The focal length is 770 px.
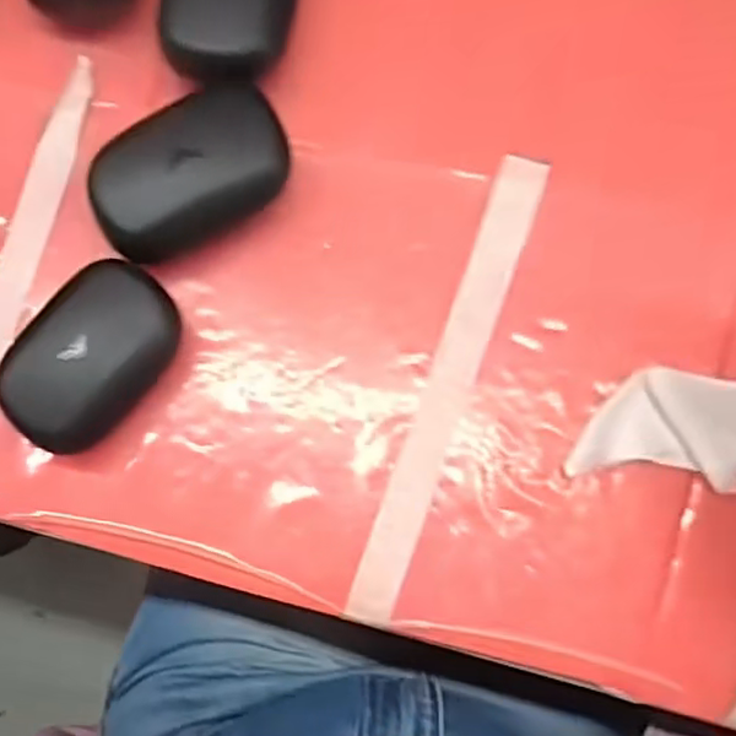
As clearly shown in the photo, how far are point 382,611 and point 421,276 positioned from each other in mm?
147

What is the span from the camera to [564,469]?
34.4 cm

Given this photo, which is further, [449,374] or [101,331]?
[449,374]

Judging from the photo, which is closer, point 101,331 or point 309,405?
point 101,331

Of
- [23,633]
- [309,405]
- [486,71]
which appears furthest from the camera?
[23,633]

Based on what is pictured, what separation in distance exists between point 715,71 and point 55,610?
101.5 cm

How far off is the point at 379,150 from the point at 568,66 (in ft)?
0.273

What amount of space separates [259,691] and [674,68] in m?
0.349

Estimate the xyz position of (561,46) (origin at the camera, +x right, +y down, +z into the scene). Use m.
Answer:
(0.074, -0.129, 0.381)

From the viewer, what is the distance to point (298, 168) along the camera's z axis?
36.3cm

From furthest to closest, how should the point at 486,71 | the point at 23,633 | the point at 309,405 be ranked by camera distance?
the point at 23,633, the point at 486,71, the point at 309,405

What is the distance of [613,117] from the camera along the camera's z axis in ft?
1.235

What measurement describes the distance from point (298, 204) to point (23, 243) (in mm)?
128

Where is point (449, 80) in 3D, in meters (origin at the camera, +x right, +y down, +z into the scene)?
(0.029, -0.119, 0.378)

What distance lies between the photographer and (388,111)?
373 mm

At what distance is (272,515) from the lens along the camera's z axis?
0.336 m

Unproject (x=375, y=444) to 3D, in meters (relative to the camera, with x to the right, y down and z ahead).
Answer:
(0.001, 0.035, 0.342)

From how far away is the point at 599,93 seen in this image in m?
0.378

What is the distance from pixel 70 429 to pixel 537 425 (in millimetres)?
198

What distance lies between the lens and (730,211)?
37.4 cm

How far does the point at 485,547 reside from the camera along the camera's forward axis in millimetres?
337

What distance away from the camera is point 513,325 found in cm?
35.7
